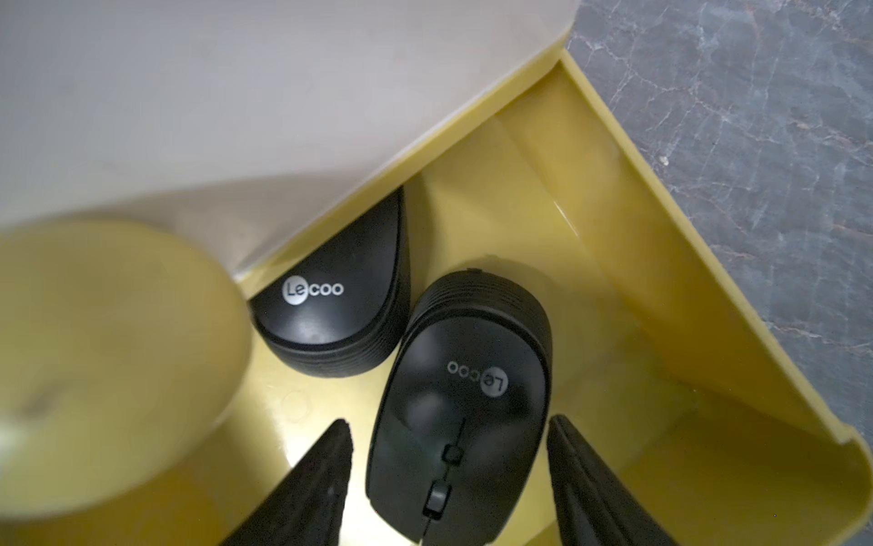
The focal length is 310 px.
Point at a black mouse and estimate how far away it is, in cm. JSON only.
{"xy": [468, 391], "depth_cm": 9.5}
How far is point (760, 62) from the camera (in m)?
0.144
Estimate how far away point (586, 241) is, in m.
0.132
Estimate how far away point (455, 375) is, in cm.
9.6
